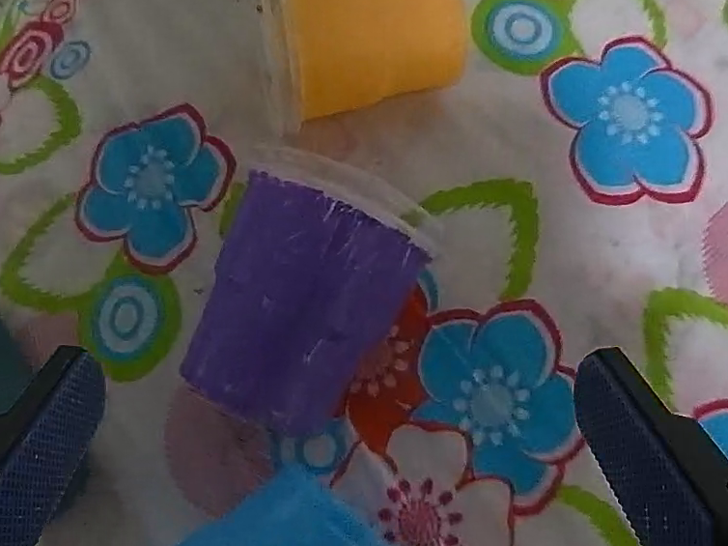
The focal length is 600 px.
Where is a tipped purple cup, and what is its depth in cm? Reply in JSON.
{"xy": [300, 300], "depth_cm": 17.0}
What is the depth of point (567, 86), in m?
0.26
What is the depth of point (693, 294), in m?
0.21
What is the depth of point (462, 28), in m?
0.23
